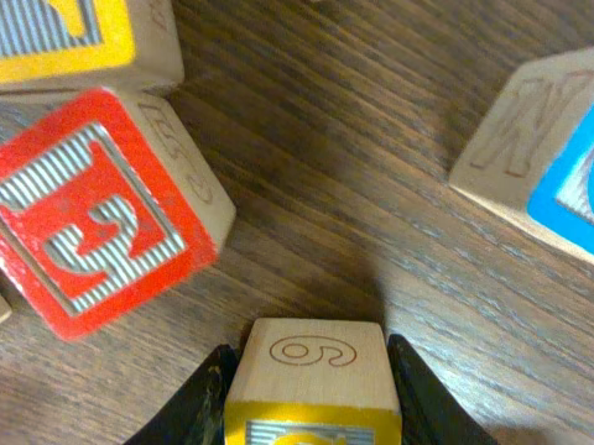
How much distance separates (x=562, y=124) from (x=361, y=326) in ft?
0.189

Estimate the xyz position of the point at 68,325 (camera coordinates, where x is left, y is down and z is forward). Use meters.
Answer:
(0.037, 0.017, 0.064)

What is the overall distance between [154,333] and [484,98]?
9.6 centimetres

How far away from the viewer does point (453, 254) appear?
9.8 cm

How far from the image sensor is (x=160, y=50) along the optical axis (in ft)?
0.225

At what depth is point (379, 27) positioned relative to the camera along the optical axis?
0.085 meters

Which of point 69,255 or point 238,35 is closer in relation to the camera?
point 69,255

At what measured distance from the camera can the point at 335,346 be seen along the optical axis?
0.279 feet

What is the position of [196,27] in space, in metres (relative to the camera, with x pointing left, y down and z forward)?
(0.021, -0.041, 0.083)

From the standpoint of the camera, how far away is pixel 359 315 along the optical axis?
100mm

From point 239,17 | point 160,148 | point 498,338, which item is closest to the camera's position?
point 160,148

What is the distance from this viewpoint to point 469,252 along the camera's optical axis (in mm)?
98

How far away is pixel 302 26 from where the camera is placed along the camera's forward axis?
0.084 metres

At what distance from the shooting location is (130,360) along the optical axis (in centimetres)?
10.1

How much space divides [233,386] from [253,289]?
0.026 metres

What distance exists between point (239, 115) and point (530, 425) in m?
0.114

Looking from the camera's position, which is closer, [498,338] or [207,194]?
[207,194]

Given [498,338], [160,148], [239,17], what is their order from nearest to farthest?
1. [160,148]
2. [239,17]
3. [498,338]

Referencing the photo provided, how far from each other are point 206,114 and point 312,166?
0.026m

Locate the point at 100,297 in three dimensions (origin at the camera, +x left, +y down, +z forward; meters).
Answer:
(0.031, 0.012, 0.063)

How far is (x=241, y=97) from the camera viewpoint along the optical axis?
8.7cm

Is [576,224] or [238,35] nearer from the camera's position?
[576,224]

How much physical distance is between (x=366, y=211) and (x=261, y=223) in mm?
25
